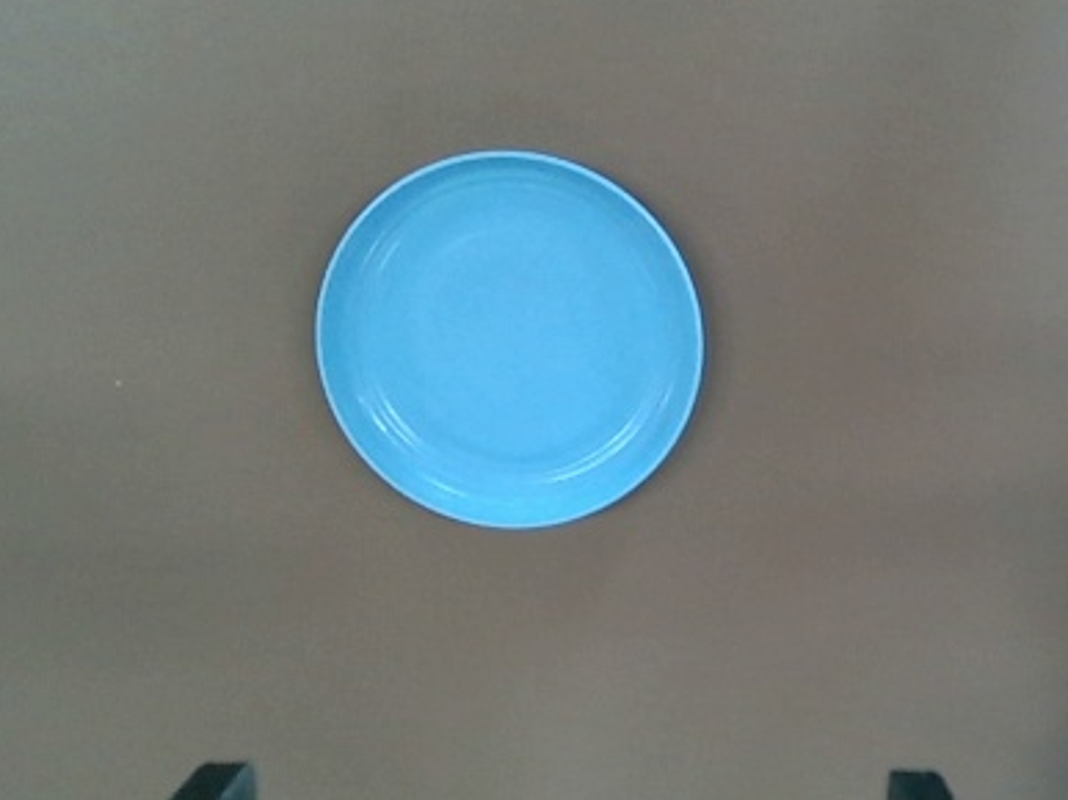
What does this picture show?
An empty round blue plate sits on a plain brownish-grey surface, with the dark tips of a gripper at the bottom edge.
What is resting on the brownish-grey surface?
A blue plate
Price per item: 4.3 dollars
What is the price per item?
4.3 dollars
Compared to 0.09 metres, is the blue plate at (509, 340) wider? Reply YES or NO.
YES
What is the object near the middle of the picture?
A plate
